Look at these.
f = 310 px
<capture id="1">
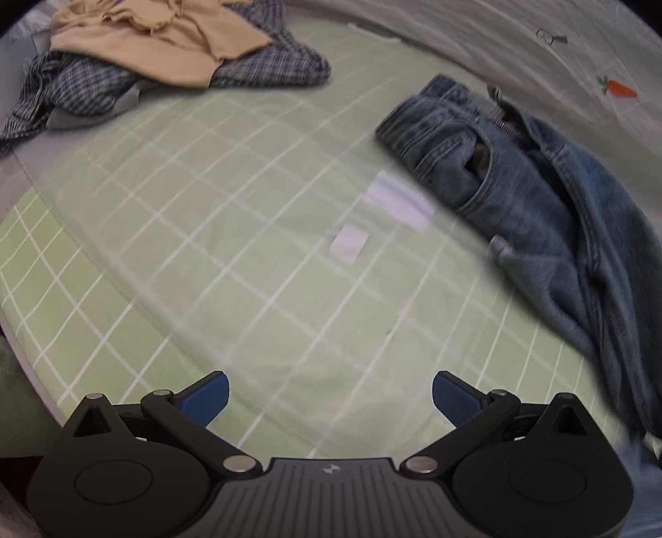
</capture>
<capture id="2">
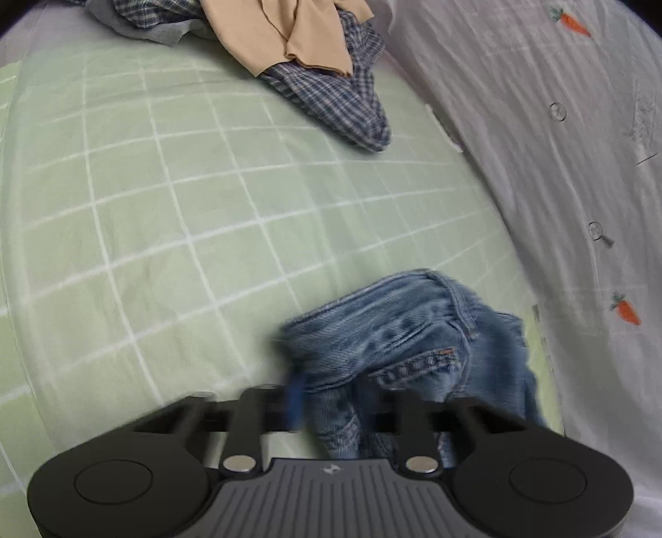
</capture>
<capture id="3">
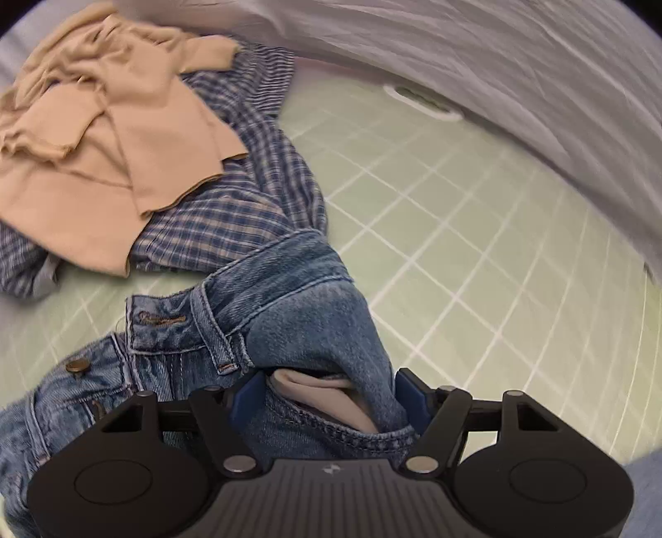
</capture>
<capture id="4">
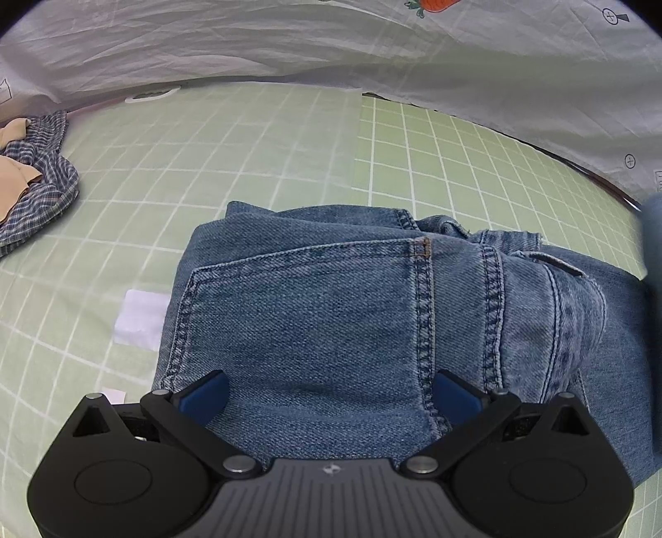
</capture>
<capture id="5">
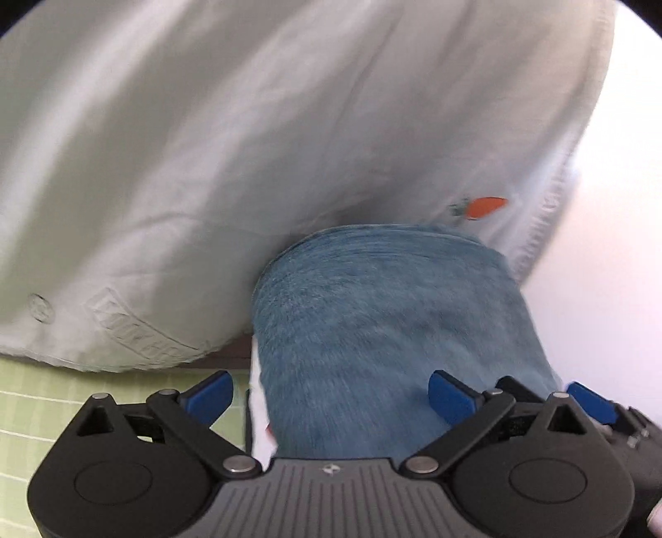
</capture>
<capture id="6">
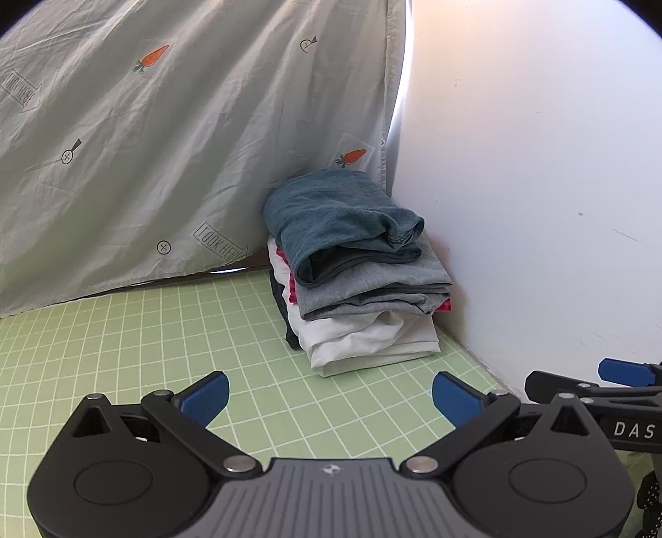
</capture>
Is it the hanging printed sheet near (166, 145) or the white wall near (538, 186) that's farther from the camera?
hanging printed sheet

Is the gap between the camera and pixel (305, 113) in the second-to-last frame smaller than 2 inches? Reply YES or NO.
NO.

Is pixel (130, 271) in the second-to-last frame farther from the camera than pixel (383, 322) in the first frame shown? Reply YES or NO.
NO.

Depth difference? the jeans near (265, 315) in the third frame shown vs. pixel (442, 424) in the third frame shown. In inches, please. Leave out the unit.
2.4

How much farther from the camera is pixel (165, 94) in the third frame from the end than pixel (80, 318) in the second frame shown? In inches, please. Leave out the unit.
8.6

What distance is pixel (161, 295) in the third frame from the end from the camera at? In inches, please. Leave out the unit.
6.9

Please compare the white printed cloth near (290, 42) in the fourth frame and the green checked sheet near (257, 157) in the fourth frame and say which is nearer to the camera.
green checked sheet

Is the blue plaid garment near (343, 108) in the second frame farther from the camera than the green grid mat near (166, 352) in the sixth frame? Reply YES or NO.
NO.

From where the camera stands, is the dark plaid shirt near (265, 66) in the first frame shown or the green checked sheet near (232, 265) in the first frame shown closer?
green checked sheet

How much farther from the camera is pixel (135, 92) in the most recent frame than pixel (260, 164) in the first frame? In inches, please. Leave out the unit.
3.7

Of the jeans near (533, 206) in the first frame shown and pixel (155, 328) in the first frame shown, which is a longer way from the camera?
jeans near (533, 206) in the first frame shown

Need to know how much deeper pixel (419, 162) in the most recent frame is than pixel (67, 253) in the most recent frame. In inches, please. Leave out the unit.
5.7

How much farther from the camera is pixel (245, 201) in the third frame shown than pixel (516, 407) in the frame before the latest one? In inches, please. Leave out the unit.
3.8

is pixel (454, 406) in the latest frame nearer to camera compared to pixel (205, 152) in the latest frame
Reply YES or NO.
YES.

